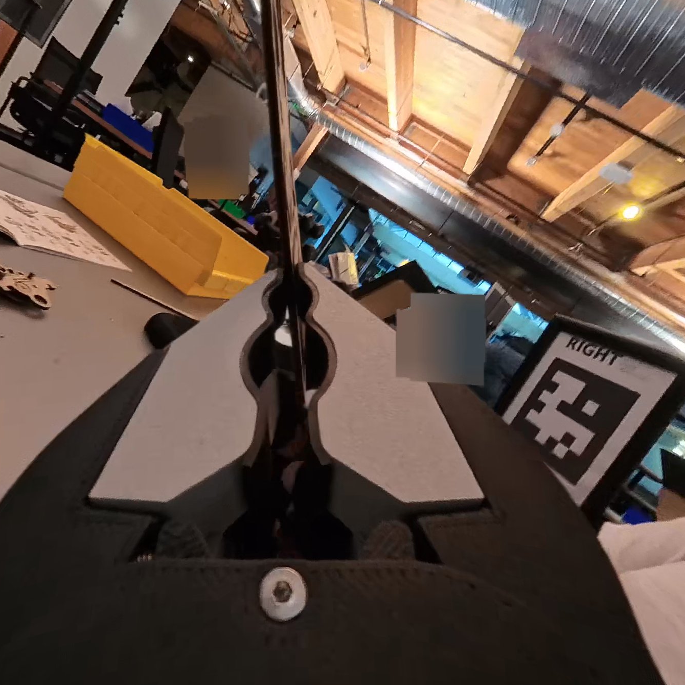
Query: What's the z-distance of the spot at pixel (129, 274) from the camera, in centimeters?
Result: 46.8 cm.
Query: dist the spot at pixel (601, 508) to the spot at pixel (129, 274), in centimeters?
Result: I'd say 66.6 cm.
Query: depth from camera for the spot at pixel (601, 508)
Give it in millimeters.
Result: It's roughly 593 mm from the lens.
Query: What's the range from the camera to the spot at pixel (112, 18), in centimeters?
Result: It's roughly 157.8 cm from the lens.
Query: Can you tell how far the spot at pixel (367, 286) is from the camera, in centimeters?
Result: About 131.4 cm from the camera.
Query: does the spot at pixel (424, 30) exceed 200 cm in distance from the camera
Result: yes
